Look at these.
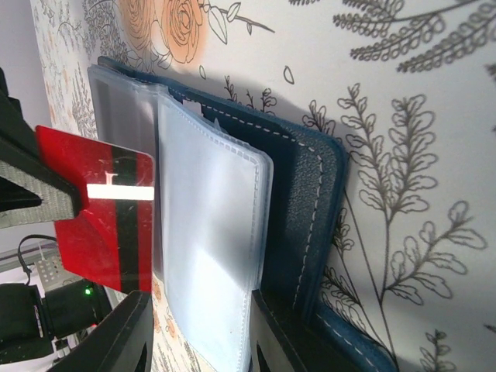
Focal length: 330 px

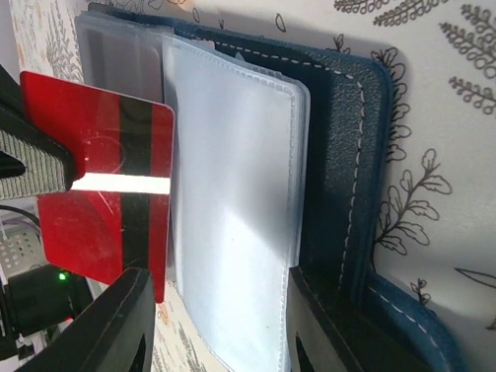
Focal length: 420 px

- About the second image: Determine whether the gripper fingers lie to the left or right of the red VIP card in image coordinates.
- Right.
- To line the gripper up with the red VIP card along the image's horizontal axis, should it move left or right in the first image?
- Left.
